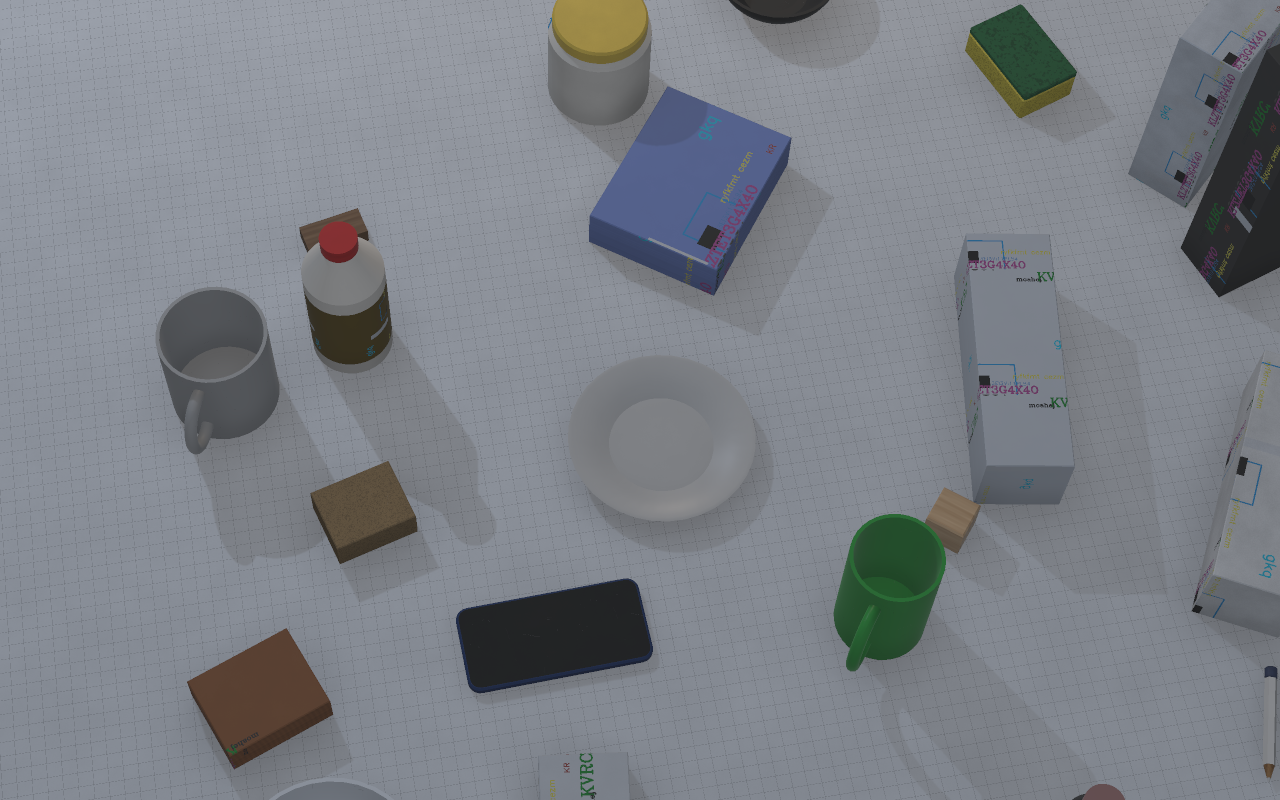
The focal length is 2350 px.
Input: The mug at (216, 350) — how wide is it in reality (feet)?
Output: 0.3
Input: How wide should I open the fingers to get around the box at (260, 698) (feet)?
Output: 0.3
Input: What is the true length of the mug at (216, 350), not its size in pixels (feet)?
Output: 0.4
